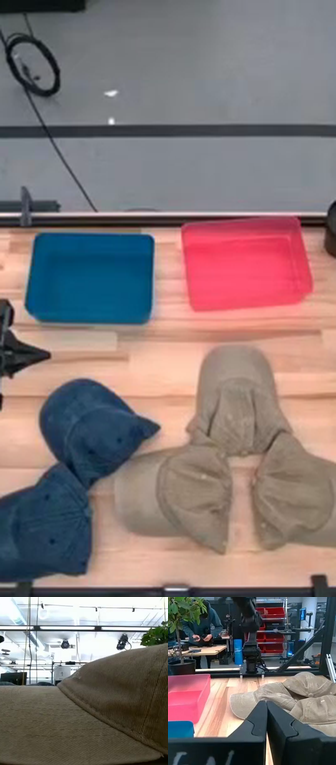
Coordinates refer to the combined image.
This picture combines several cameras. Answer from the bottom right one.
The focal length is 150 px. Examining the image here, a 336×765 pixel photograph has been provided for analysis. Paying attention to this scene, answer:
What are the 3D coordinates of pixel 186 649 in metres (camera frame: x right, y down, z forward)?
(-0.970, -0.473, 2.236)

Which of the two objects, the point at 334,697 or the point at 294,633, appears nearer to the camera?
the point at 334,697

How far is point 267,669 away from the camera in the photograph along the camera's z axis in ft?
2.65

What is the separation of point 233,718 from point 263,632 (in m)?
4.96

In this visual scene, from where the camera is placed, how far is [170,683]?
625 mm

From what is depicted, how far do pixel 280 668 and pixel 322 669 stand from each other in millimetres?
212

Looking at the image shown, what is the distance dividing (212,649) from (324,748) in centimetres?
233.6

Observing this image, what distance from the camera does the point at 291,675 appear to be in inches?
31.20

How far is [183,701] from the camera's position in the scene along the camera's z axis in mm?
544

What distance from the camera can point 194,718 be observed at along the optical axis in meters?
0.41

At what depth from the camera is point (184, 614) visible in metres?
0.62

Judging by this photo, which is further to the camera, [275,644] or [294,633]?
[275,644]

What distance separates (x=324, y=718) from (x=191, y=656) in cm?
196.6

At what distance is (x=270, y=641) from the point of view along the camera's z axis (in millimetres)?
5076

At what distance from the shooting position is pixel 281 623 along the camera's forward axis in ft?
16.27

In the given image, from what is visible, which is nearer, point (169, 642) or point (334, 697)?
point (334, 697)

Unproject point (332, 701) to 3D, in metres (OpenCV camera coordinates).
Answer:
(0.212, 0.055, 0.394)
